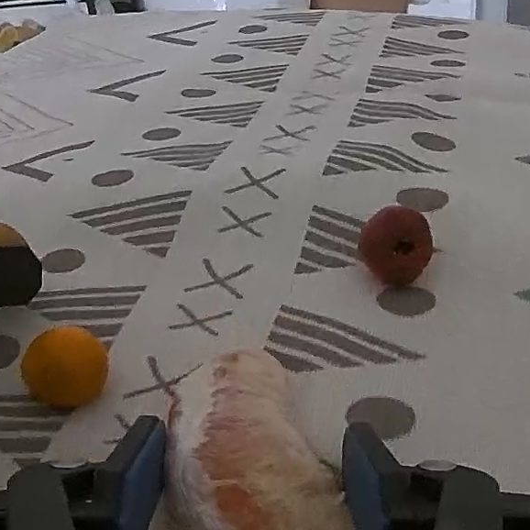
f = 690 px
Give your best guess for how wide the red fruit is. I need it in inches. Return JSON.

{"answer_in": 0.9}

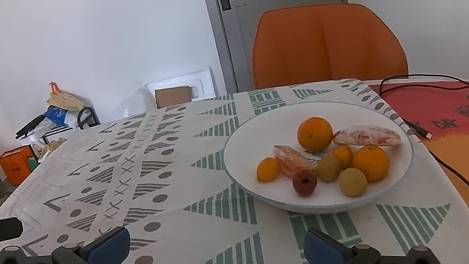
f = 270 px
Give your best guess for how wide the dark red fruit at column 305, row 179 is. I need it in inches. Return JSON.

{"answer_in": 0.9}

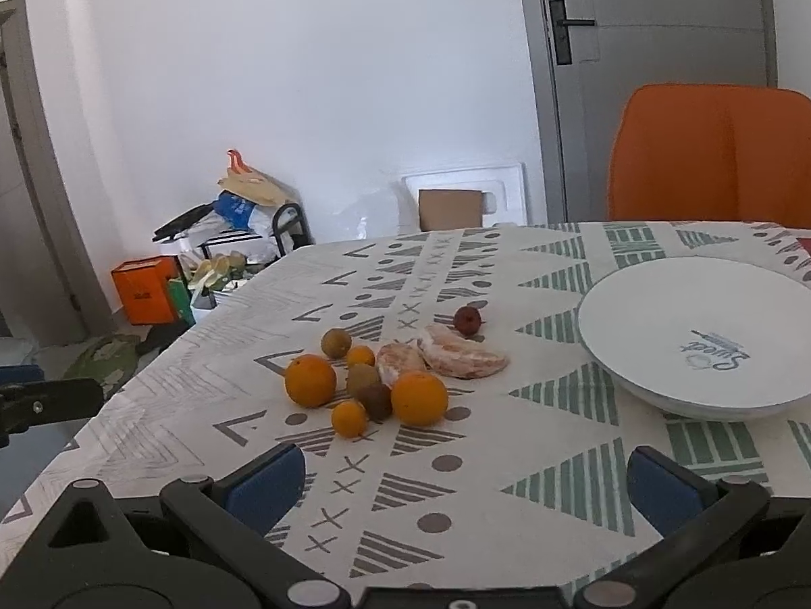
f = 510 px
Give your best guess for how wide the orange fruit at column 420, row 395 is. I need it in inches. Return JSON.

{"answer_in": 1.5}

